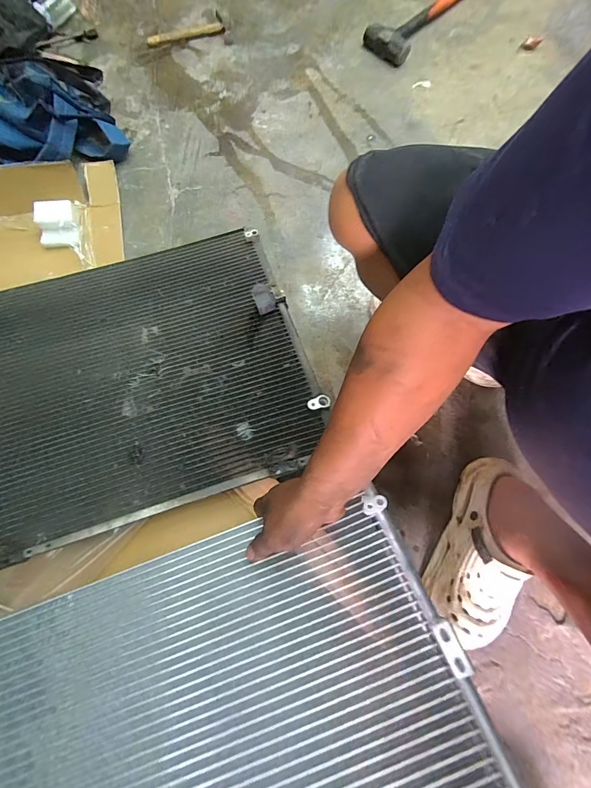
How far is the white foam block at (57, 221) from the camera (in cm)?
79.3
